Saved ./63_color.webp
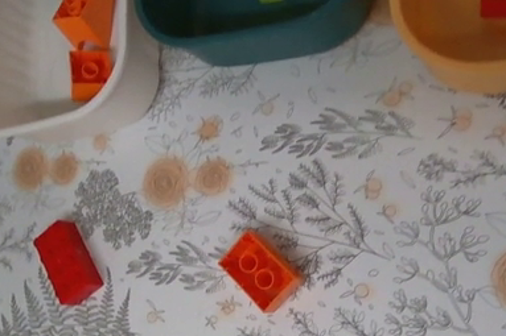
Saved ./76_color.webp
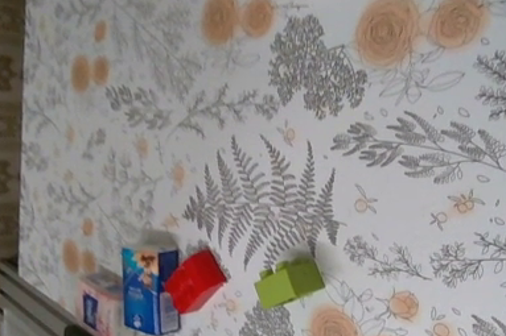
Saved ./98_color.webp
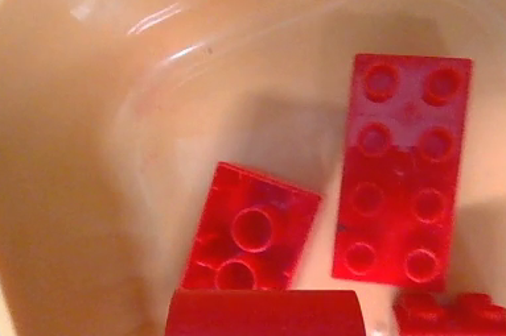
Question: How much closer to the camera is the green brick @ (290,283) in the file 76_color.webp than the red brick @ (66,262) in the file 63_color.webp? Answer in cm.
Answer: 8.3 centimeters

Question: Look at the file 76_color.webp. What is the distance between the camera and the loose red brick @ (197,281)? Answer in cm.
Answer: Around 40.9 centimeters

